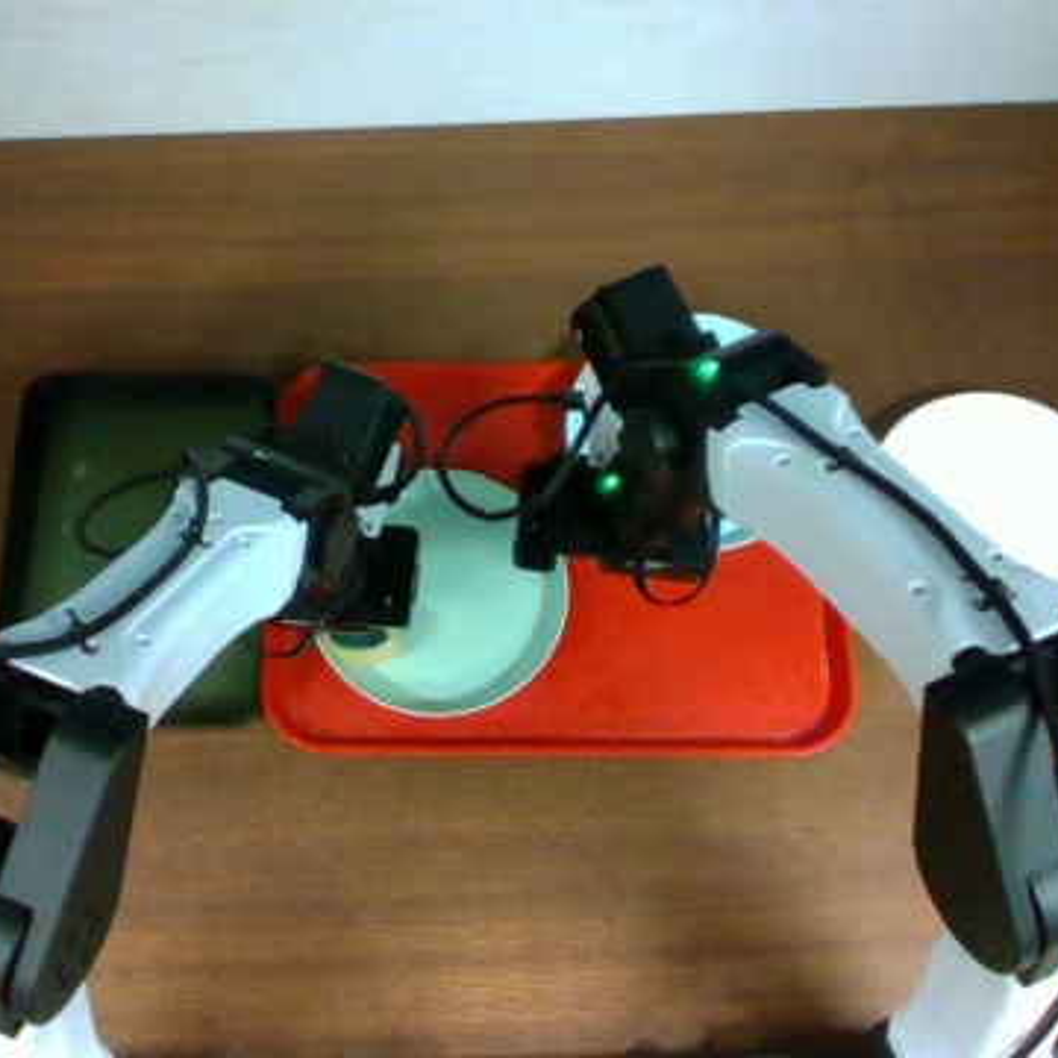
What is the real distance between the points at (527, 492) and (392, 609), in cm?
10.9
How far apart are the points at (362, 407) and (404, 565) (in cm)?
13.5
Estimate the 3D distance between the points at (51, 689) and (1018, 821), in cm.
34.5
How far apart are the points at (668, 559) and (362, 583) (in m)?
0.182
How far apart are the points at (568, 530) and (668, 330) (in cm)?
14.0
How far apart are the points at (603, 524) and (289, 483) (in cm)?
21.5
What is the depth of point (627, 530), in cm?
76.8
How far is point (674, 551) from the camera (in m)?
0.799
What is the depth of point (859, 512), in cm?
54.7
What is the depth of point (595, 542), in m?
0.786
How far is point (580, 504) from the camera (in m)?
0.792
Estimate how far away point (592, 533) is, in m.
0.788
